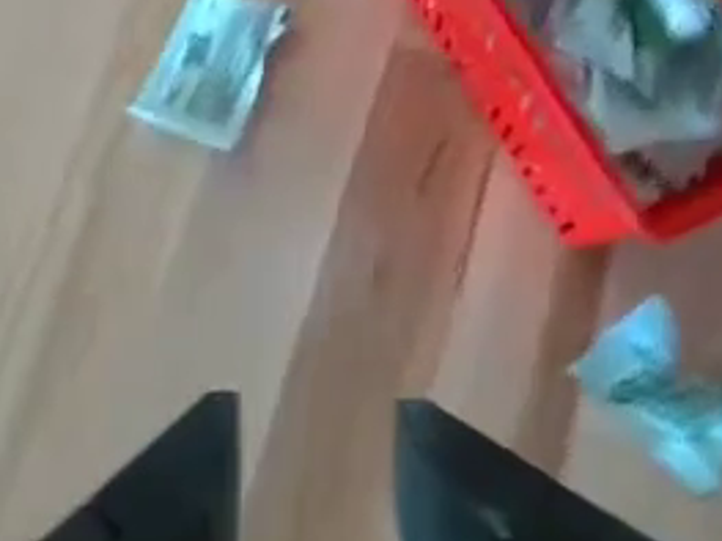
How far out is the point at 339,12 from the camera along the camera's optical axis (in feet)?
1.01

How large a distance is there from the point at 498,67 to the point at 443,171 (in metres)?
0.04

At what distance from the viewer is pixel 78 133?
275 mm

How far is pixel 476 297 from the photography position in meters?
0.29

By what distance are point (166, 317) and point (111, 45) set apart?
0.310 ft

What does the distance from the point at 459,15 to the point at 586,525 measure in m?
0.23

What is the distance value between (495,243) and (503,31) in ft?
0.23

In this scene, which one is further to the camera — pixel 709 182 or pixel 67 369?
pixel 709 182

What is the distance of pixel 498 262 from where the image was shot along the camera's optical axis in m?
0.29

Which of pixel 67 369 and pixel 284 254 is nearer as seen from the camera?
pixel 67 369

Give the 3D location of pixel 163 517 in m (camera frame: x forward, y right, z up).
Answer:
(0.072, -0.016, -0.021)

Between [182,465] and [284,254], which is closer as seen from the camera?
[182,465]

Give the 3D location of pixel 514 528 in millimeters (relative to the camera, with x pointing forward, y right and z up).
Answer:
(74, 12, -21)

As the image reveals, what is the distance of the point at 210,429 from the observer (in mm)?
94

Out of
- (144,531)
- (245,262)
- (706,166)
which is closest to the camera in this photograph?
(144,531)

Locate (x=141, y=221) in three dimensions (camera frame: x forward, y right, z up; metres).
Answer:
(0.271, -0.068, 0.015)

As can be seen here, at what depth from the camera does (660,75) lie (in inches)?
10.94

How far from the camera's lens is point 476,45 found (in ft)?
0.92

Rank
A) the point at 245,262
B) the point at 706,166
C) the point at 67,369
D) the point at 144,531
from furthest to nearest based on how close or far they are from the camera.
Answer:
the point at 706,166, the point at 245,262, the point at 67,369, the point at 144,531

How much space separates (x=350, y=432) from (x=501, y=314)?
6.2cm

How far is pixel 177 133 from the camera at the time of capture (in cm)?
28.1

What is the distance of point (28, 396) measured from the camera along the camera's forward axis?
0.811 feet

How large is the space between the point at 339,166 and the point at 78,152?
0.08m
